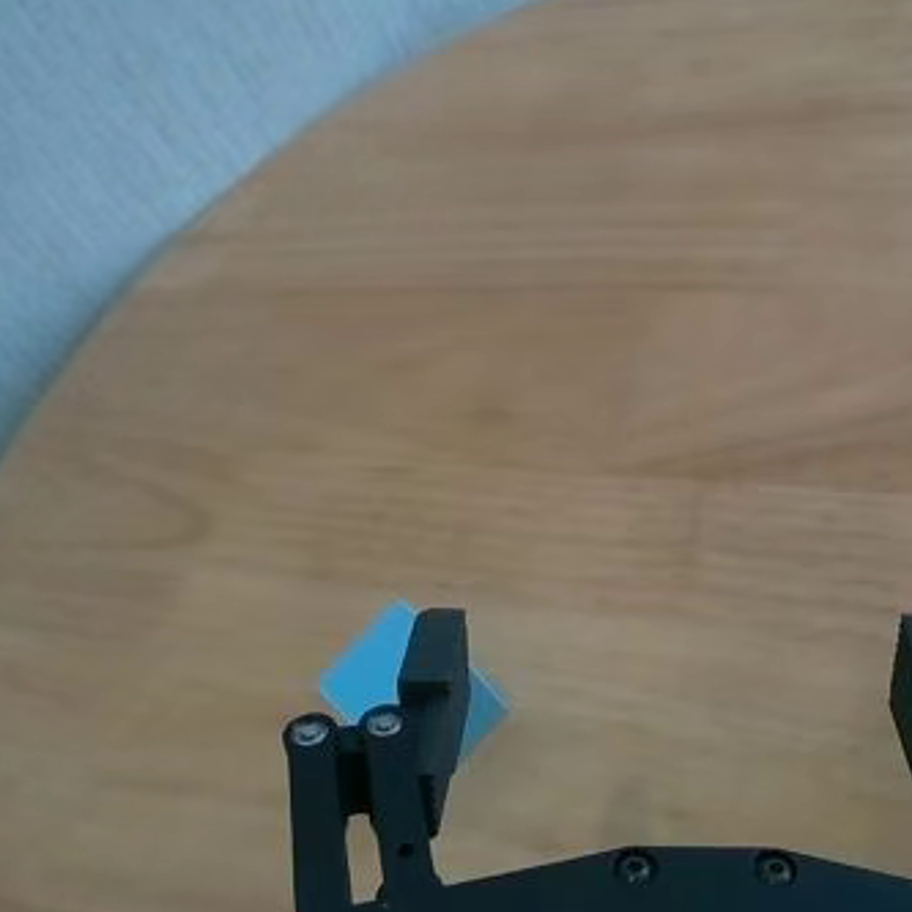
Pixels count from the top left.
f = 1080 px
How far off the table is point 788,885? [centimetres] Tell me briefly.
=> Relative to the table, the height of point 788,885 is 14.2 centimeters.
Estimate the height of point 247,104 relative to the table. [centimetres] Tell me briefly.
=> Relative to the table, the height of point 247,104 is 2.6 centimeters.
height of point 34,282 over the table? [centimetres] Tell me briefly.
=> Measured up from the table, point 34,282 is at 2.2 centimeters.
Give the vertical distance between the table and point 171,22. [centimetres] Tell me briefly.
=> Measured up from the table, point 171,22 is at 7.5 centimeters.
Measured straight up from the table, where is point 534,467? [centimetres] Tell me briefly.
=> Point 534,467 is 0.0 centimeters above the table.
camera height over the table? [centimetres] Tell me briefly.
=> The camera is 26.4 centimeters above the table.
